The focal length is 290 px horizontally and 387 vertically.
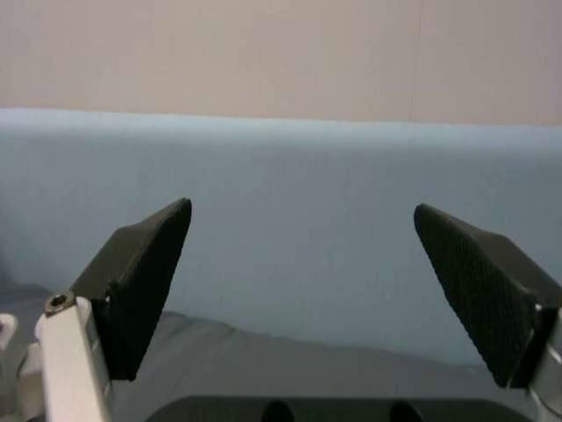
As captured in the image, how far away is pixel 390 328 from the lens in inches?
24.28

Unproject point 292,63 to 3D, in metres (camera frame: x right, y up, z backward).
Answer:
(0.032, 0.237, -0.605)

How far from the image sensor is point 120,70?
67.3cm

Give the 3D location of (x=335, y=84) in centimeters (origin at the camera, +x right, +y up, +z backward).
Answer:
(12.3, 20.3, -60.4)

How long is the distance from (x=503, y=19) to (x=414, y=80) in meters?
0.17

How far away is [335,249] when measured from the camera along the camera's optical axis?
60.6cm

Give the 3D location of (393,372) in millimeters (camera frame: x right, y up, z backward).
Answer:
(223, -229, -547)

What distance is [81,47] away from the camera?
675 mm

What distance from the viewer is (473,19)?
1.759ft

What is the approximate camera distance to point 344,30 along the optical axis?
0.58 meters

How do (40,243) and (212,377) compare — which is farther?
(40,243)

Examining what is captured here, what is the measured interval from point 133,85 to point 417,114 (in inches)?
25.33

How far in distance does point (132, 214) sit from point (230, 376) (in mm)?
381

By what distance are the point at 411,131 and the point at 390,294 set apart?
0.25 metres

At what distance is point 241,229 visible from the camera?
637mm

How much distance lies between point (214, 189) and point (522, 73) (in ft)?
2.08

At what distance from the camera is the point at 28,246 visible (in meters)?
0.76

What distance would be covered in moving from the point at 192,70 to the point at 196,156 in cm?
14.7

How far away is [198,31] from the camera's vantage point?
0.62 metres
